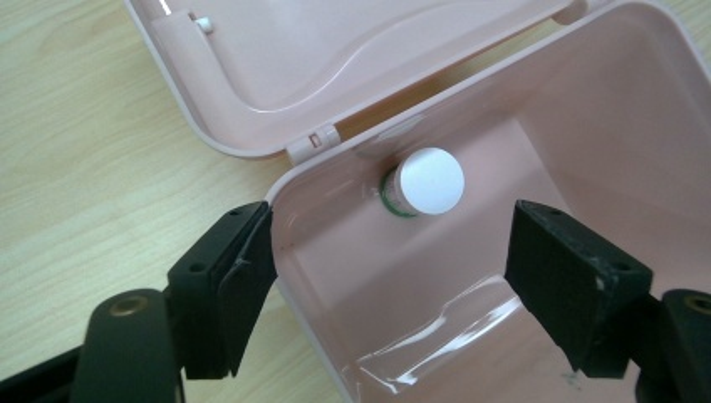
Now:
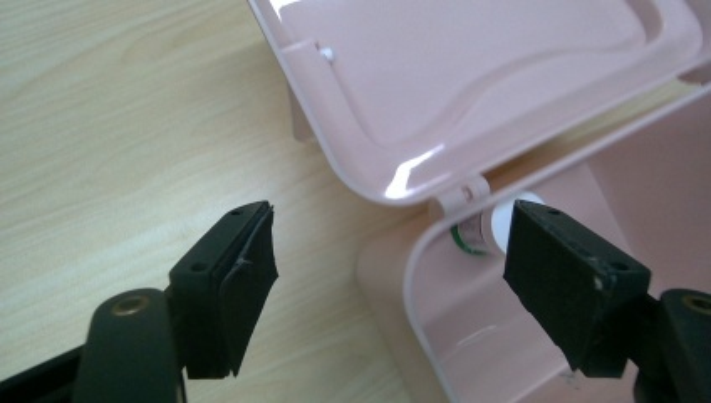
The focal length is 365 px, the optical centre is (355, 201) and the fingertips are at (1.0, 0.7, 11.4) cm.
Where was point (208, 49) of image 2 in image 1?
[128, 34]
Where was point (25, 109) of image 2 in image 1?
out of view
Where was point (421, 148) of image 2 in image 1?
[300, 106]
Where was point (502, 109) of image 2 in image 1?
[378, 63]
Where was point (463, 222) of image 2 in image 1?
[387, 185]
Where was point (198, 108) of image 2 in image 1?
[122, 92]
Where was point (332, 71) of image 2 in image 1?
[208, 40]
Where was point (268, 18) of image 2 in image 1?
out of view
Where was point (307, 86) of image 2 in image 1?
[180, 55]
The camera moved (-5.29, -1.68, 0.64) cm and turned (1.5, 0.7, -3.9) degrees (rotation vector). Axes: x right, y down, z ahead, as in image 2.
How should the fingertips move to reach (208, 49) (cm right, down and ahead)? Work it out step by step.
In image 1: (128, 34)
Lens distortion: small
Without the rotation = (128, 34) rotated by (-1.5, -0.7, 3.9) degrees = (136, 29)
Parallax in x = 136 − 208 = -72 px
Pixels from centre = 136 − 355 = -219 px
Depth = (focal length × move right − pixels from centre × move ahead) / parallax = (365 × (-5.29) − (-219) × 0.64) / (-72) = (-1930.85 − (-140.16)) / (-72) = -1790.69 / (-72) = 24.9 cm
Right of the camera = (x − centre x) × depth / focal length = (208 − 355) × 24.9 / 365 = -10.0 cm
Down from the camera = (y − centre y) × depth / focal length = (49 − 201) × 24.9 / 365 = -10.4 cm
Offset = (right, down, depth) − fingertips = (-10.0, -10.4, 24.9) − (1.0, 0.7, 11.4) = (-11.0, -11.1, 13.5) cm
Between the fingers? no
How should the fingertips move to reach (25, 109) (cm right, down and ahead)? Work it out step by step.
In image 1: out of view, so can't triangulate
Depth by eye ≈ 22.0 cm
Right of the camera ≈ -20.1 cm
Down from the camera ≈ -5.6 cm
Offset = (right, down, depth) − fingertips = (-20.1, -5.6, 22.0) − (1.0, 0.7, 11.4) = (-21.1, -6.3, 10.6) cm
Between the fingers? no
